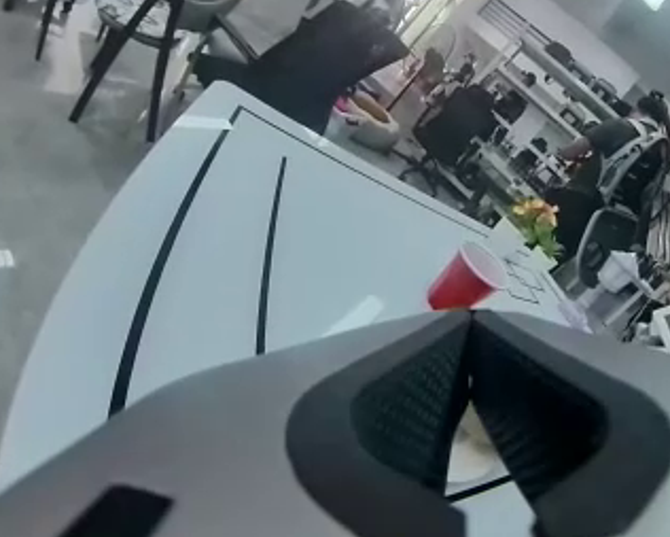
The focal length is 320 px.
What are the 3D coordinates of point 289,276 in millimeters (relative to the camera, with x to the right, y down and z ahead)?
(-39, 8, 298)

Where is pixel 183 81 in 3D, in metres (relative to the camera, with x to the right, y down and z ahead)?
(-0.675, -0.693, 1.217)

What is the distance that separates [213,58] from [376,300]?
1335 mm

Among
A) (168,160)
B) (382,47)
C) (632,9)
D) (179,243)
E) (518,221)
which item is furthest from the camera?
(632,9)

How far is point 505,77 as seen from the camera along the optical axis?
105.43 inches

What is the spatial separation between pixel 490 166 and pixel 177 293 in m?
2.89

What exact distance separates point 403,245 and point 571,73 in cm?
342.5

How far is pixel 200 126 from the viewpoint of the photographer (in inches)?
13.64

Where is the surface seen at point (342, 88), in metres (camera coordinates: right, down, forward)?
(-0.010, -0.682, 1.143)

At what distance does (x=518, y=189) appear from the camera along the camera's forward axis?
221.4cm

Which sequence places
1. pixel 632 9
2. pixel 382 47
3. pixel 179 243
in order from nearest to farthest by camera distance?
1. pixel 179 243
2. pixel 382 47
3. pixel 632 9

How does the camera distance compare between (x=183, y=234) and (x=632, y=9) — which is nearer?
(x=183, y=234)

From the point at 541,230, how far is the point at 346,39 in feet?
2.80

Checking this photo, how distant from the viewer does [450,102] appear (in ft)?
8.46

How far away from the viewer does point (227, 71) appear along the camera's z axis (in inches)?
43.73

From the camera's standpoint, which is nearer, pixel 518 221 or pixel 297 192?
pixel 297 192

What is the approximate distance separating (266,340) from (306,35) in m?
0.95

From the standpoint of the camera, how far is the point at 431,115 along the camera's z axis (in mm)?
2652

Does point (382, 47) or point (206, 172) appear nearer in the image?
point (206, 172)

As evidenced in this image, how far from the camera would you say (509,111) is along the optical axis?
278.1 cm

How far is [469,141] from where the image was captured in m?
2.69

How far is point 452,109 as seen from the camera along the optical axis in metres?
2.59

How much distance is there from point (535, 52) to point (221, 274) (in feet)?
12.03
